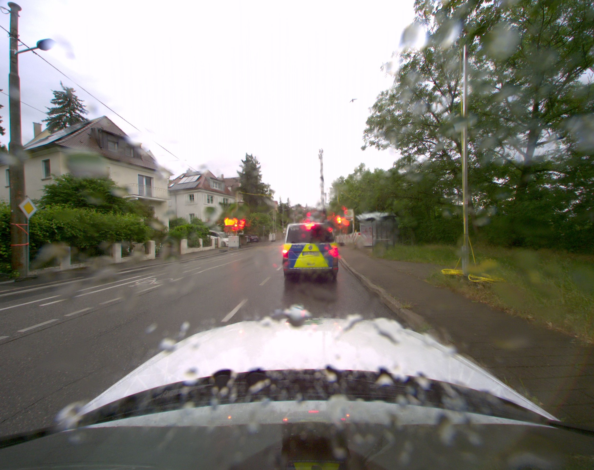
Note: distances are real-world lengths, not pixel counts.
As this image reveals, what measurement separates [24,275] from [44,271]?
33.1 inches

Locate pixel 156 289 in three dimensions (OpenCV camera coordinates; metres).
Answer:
(-4.08, 1.56, 6.27)

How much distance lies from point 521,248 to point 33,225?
845 inches

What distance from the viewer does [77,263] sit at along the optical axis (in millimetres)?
9978

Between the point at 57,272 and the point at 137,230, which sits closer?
the point at 57,272

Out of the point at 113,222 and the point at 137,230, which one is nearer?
the point at 113,222

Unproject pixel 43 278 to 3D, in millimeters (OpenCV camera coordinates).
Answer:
(-9020, 1562, 7785)

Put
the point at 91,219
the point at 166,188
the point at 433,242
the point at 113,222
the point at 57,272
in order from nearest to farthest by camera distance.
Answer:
the point at 57,272 < the point at 91,219 < the point at 113,222 < the point at 433,242 < the point at 166,188

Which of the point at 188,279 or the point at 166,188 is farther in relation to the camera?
the point at 166,188

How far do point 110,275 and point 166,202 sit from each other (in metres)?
16.8

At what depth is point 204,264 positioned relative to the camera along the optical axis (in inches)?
462

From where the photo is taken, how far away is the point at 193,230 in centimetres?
1952

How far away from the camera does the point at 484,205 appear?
16.7 m

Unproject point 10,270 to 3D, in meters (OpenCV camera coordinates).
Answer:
(-10.05, 1.26, 7.68)

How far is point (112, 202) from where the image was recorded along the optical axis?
14.7 metres

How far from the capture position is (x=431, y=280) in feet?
19.2

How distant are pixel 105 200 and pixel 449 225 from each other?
2327 cm

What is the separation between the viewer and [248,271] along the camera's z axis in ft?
30.7

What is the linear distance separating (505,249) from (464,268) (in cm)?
794

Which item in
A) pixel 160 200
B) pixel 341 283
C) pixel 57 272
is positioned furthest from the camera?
pixel 160 200

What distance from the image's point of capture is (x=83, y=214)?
33.6ft

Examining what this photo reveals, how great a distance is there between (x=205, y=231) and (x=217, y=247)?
2.69 meters

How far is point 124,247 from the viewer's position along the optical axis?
13.0 m
